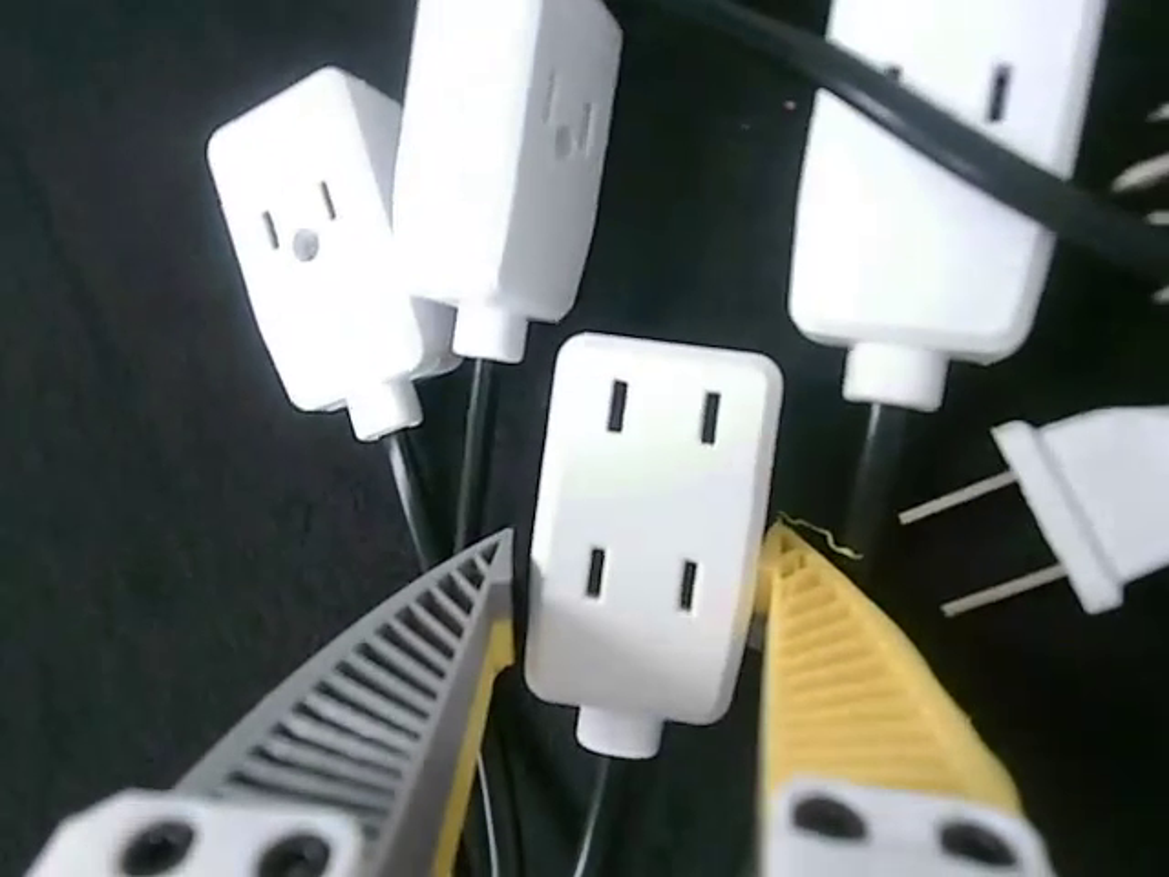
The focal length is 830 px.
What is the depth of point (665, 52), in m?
0.136
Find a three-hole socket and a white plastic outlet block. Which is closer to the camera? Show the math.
Three-hole socket: pixel (305, 242), depth ~ 13.8 cm
White plastic outlet block: pixel (660, 446), depth ~ 10.8 cm
Depths: 10.8 < 13.8
Answer: white plastic outlet block
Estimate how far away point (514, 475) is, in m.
0.141
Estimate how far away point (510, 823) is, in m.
0.136
